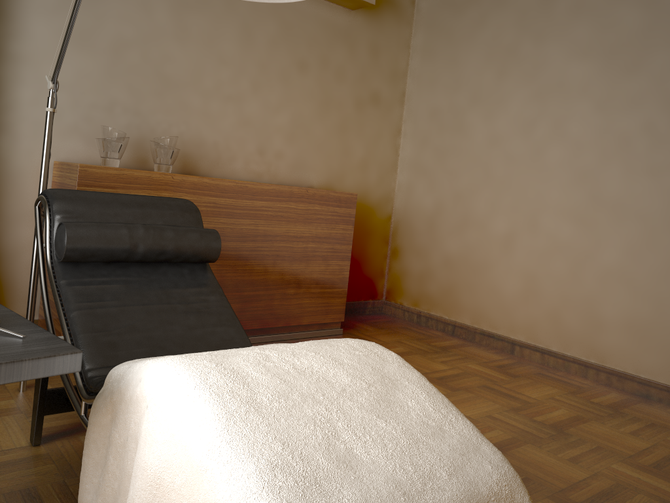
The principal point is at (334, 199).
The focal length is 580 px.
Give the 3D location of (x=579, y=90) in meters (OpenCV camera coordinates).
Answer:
(1.44, -0.64, 3.40)

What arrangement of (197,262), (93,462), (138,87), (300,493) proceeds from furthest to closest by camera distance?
(138,87) > (197,262) > (93,462) > (300,493)

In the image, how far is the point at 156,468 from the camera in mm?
1074

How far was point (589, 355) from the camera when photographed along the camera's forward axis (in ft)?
10.6

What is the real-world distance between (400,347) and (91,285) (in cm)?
209

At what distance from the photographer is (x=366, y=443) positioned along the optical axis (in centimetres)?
109

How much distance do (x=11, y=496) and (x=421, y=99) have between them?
3.54 metres

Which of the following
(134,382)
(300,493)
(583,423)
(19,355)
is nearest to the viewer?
(300,493)

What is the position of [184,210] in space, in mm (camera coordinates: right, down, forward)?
(-595, 44, 2278)

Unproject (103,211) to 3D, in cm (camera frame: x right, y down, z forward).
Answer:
(-83, 4, 207)

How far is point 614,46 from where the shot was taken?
3.26 m

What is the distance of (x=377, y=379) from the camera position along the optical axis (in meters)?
1.31

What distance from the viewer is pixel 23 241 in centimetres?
284

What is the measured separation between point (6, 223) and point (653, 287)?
3270mm

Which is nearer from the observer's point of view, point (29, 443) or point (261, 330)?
point (29, 443)

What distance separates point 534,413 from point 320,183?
203cm

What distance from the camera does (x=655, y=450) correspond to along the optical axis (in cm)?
231

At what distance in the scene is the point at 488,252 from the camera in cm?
380

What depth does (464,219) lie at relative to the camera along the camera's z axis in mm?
3958

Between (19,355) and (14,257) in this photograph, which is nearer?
(19,355)

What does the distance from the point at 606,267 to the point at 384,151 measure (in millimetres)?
1784

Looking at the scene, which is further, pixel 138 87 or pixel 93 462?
pixel 138 87

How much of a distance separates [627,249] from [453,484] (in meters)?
2.47
